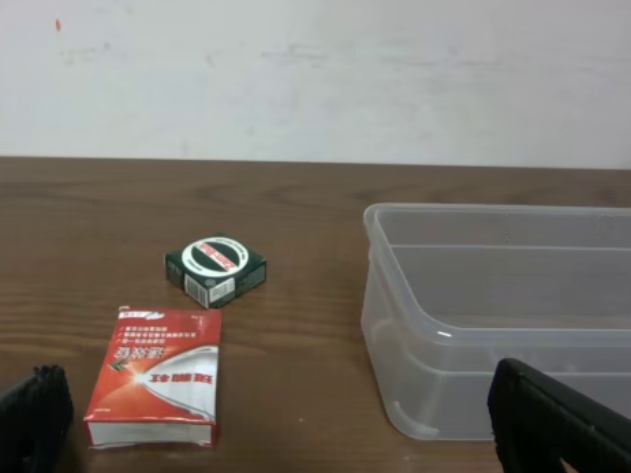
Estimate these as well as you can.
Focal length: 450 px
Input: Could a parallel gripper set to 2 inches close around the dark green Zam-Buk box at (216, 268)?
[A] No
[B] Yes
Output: A
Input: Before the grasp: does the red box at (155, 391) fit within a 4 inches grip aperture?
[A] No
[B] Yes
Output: B
